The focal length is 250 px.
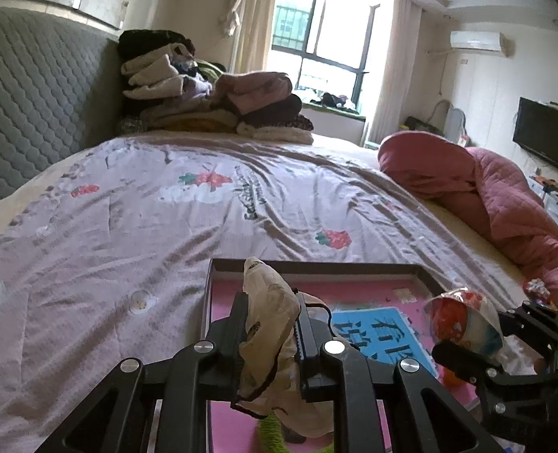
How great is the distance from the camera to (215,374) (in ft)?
0.210

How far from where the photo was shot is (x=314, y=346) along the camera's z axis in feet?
0.246

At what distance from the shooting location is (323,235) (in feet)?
1.346

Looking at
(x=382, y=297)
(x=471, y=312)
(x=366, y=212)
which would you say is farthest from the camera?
(x=366, y=212)

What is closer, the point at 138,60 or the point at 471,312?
the point at 471,312

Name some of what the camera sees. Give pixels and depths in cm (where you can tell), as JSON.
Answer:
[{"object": "pink quilt", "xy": [495, 198]}, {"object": "bowl", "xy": [463, 324], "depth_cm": 11.6}, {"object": "cream cloth", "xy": [272, 346], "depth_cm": 7.7}, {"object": "tray", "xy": [315, 268], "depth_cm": 29.6}]

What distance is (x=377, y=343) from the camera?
0.223 m

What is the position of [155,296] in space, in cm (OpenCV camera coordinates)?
(-12.7, 7.2, 22.4)

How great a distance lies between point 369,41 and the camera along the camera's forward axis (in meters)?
2.701

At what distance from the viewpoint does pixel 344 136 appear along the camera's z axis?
280.7 cm

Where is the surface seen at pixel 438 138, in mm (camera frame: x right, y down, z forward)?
(590, -331, 732)

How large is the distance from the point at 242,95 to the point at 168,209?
0.863 m

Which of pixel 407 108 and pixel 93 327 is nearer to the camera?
pixel 93 327

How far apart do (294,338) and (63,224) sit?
0.395m

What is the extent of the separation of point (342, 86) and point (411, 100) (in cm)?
102.1

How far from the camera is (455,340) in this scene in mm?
116

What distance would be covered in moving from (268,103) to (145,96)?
0.573m

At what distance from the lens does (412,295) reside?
0.301 meters
